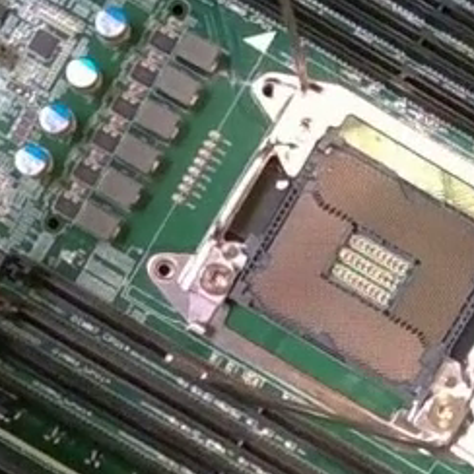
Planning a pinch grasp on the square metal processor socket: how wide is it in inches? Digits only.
2.3
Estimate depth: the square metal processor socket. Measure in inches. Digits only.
8.1
